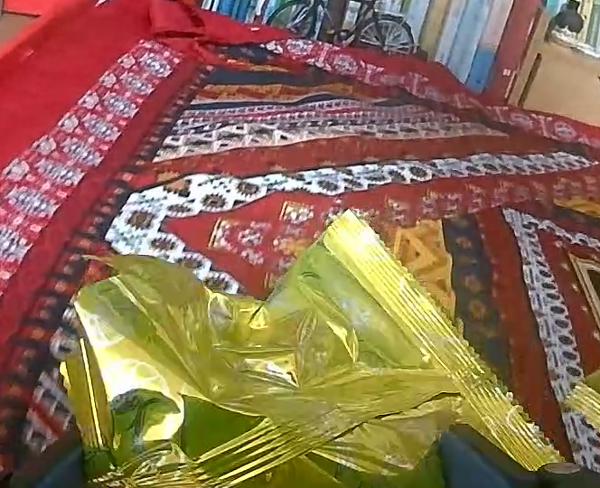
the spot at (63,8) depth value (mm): 539
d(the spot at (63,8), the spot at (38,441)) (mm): 426
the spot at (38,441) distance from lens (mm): 238
